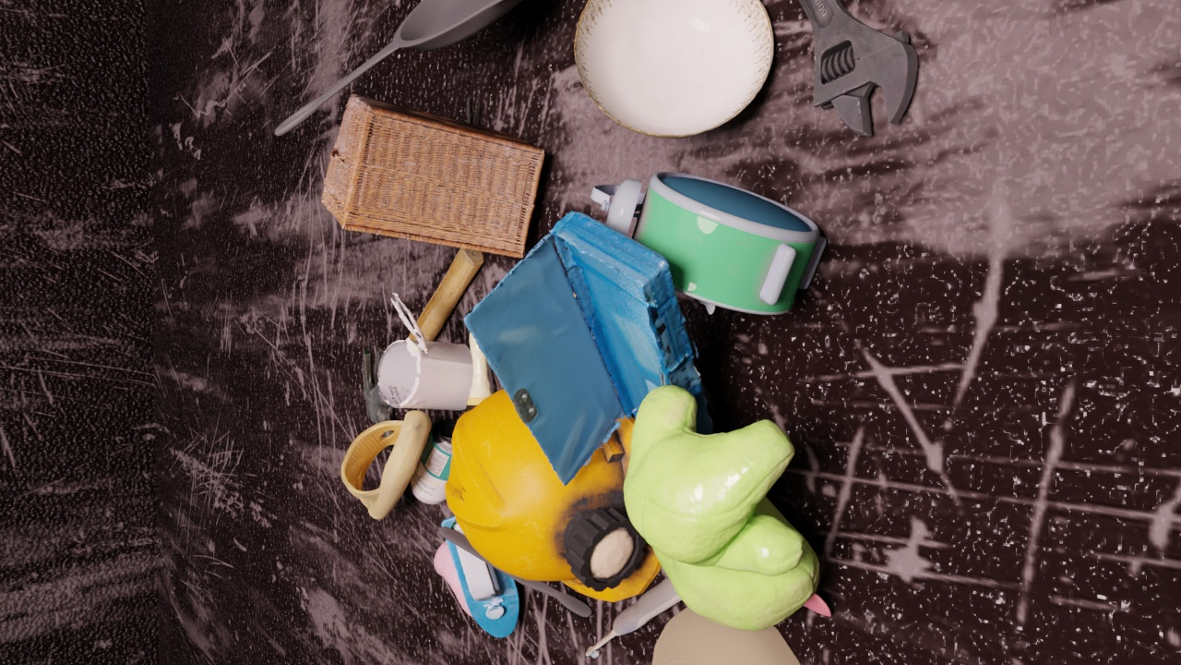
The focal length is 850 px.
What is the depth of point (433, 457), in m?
0.957
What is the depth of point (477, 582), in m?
0.847
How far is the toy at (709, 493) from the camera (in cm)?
56.8
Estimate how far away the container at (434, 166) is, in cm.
83.8
